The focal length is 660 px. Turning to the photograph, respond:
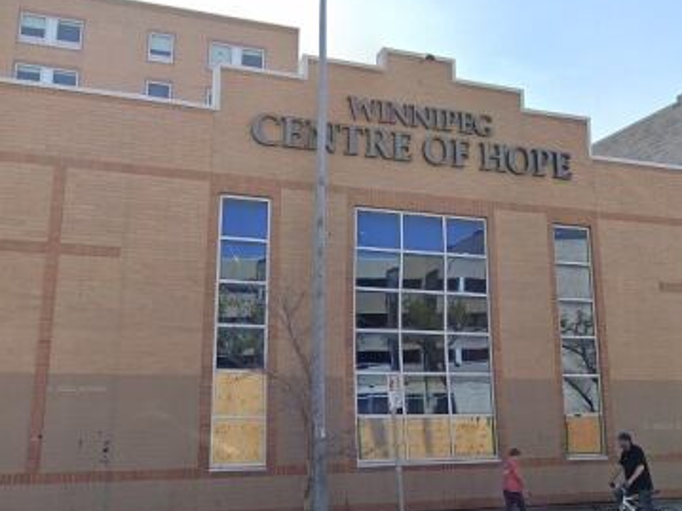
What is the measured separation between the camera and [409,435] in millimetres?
14727

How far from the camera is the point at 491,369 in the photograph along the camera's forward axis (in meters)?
15.7

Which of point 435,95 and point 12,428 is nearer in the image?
point 12,428

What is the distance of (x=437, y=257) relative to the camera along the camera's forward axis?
1599cm

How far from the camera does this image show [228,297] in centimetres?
1403

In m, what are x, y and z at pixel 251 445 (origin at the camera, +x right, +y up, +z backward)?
(-1.88, -3.97, -13.50)

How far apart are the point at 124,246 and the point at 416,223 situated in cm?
684

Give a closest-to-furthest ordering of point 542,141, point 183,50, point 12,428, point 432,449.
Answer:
point 12,428 → point 432,449 → point 542,141 → point 183,50

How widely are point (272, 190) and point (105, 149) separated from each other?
145 inches

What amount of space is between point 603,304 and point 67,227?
12970 mm

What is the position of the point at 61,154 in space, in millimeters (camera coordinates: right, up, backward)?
(-5719, 2053, -13224)

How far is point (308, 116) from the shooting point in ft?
51.0

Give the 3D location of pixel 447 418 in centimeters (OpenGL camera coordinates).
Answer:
(239, -374, -1515)

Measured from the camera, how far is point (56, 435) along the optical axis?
11994mm

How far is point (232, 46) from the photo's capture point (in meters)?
32.1

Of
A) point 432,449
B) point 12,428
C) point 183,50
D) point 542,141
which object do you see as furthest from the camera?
point 183,50

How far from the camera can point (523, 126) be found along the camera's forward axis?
1761cm

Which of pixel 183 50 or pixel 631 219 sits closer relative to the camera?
pixel 631 219

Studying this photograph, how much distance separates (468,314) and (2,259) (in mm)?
10279

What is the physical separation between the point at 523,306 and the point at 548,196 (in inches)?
119

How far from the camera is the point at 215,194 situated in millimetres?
14292

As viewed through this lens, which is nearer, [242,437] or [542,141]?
[242,437]

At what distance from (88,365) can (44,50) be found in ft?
72.4
